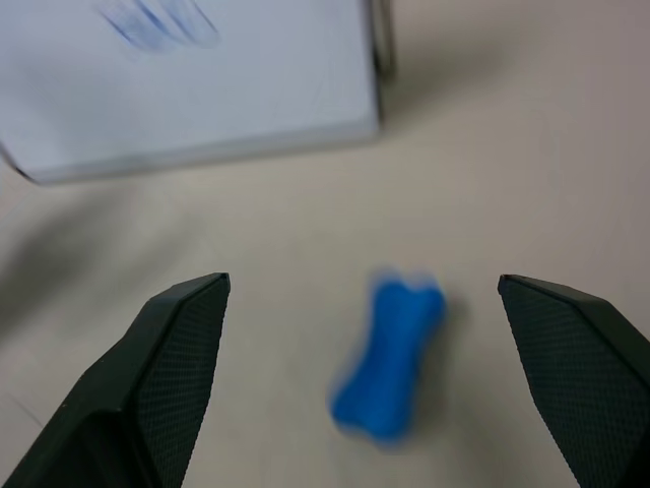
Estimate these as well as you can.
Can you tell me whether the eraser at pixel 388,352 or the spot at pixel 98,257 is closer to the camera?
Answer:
It looks like the eraser at pixel 388,352 is nearer.
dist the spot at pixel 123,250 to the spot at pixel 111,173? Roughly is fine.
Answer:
That's roughly 8 centimeters.
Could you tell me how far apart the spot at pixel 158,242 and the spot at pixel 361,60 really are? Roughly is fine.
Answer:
Around 18 centimeters, point to point.
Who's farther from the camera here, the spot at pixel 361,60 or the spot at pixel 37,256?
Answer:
The spot at pixel 37,256 lies farther out.
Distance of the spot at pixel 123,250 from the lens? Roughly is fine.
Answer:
About 27 centimeters from the camera.
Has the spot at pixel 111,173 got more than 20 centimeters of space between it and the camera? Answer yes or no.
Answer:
yes
